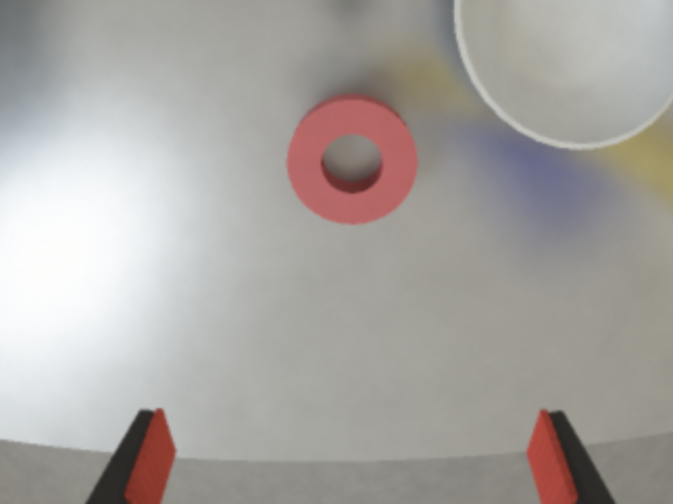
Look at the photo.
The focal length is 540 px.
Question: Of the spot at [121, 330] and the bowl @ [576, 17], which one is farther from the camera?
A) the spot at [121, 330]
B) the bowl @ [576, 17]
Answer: A) the spot at [121, 330]

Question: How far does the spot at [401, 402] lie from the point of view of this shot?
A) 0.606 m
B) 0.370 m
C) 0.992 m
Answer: B) 0.370 m

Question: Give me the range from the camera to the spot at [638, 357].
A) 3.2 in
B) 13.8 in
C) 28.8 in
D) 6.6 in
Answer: B) 13.8 in

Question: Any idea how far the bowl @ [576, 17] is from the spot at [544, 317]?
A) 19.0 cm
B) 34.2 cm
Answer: A) 19.0 cm

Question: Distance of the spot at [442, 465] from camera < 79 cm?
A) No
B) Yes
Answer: A) No

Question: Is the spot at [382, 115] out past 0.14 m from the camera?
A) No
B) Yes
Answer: B) Yes

